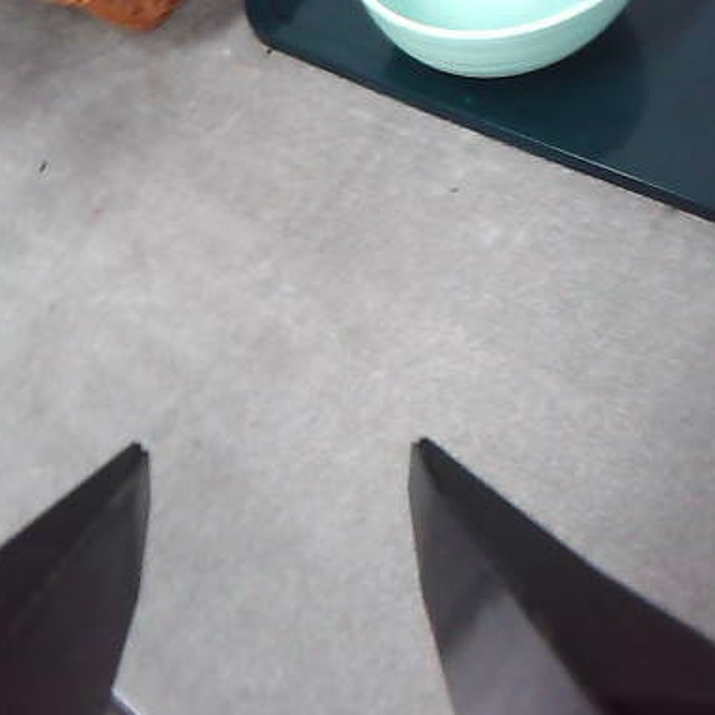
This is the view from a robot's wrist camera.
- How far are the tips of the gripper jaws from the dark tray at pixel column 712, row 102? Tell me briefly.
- Close to 10.8 in.
